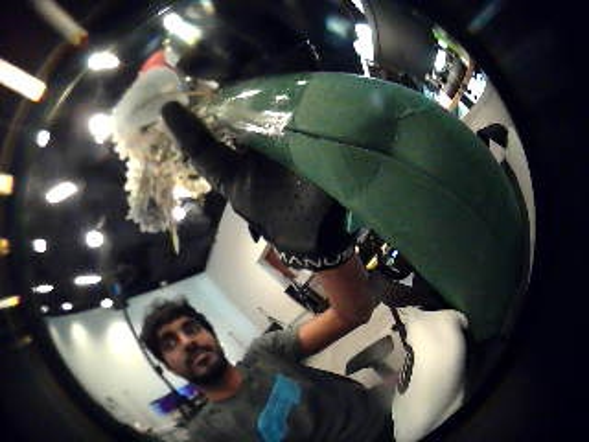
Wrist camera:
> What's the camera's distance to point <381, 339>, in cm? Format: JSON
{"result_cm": 36.1}
